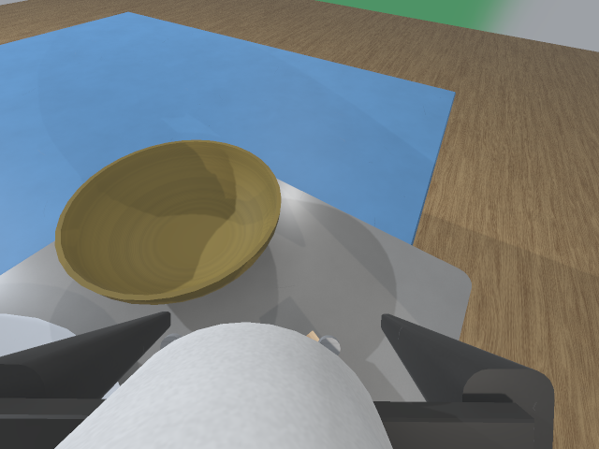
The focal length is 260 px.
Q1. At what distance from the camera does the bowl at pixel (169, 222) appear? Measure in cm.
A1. about 22.1 cm

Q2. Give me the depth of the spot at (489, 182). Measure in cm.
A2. about 135.4 cm

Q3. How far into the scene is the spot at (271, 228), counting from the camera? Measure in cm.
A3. about 16.7 cm

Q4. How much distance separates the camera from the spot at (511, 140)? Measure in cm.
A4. about 161.6 cm

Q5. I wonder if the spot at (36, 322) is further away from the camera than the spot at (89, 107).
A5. no

